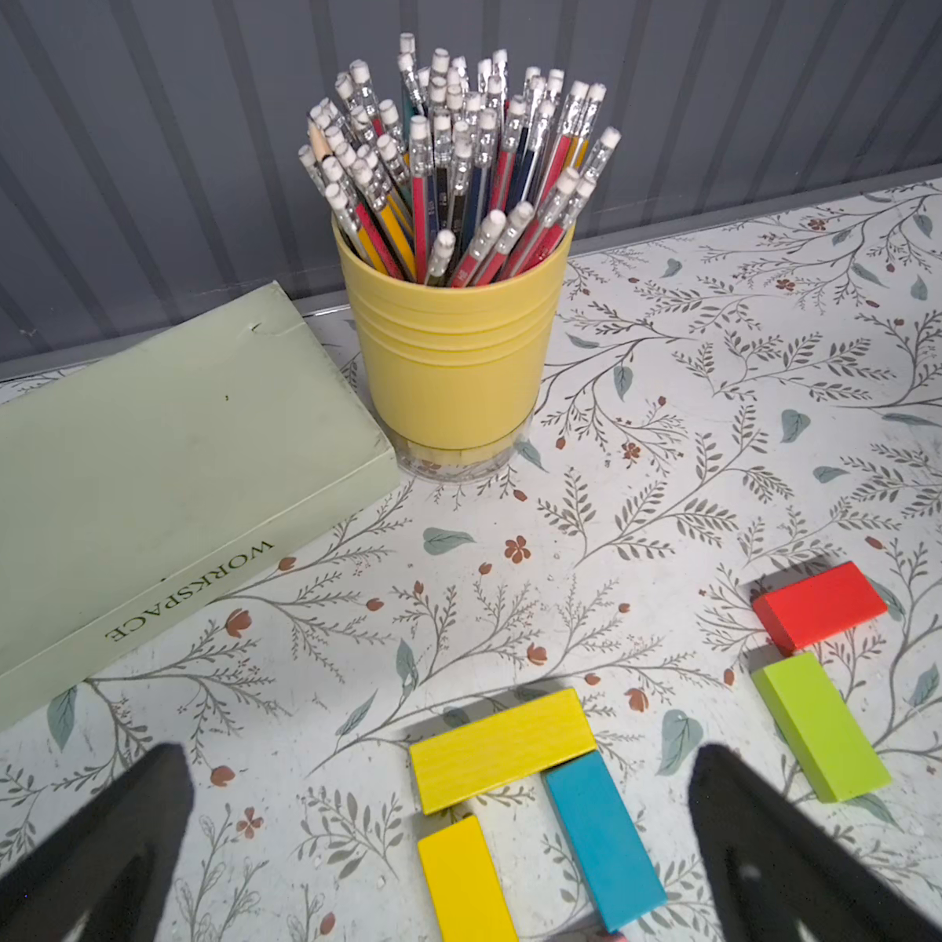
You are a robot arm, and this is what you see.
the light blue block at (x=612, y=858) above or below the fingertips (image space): below
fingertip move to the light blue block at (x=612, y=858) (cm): 7.9 to the right, 16.5 down and 7.5 forward
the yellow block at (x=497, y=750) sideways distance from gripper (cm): 3.0 to the right
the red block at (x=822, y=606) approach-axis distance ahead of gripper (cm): 16.4
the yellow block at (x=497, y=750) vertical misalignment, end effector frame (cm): 14.6 down
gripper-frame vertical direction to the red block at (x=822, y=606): down
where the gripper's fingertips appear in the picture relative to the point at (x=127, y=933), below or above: above
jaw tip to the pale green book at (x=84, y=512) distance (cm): 29.4
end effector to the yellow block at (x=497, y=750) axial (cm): 11.1
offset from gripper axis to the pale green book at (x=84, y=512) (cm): 20.4 to the left and 7.1 down
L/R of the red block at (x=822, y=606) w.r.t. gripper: right
